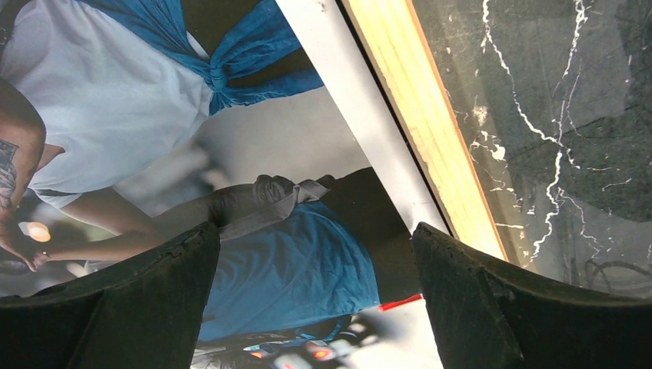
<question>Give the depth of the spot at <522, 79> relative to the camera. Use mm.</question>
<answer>128 mm</answer>
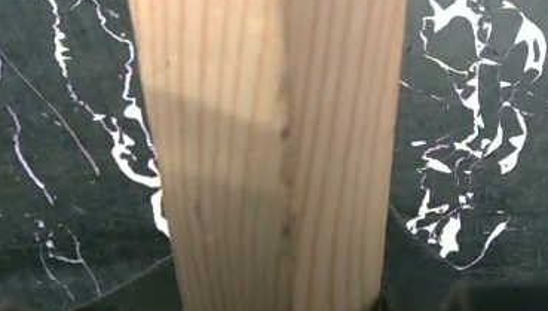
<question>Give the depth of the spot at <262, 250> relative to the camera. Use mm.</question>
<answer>68 mm</answer>
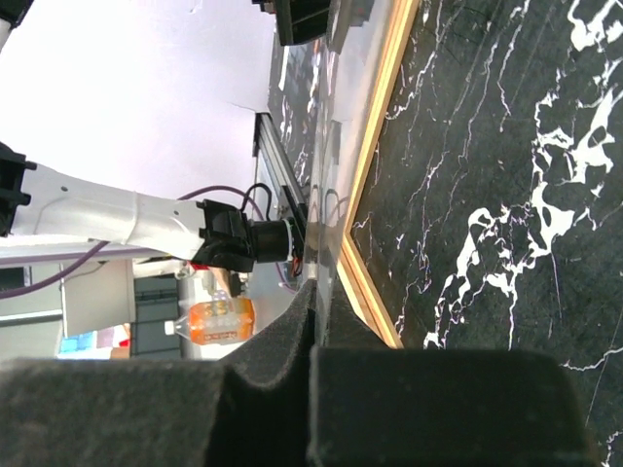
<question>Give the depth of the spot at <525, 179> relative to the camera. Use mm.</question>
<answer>209 mm</answer>
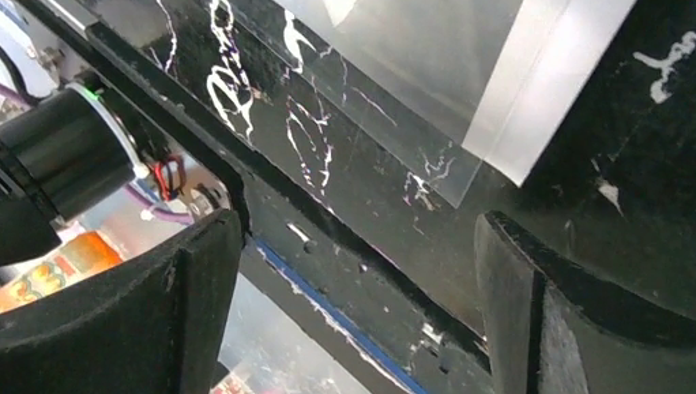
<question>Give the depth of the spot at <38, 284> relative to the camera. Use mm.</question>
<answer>701 mm</answer>
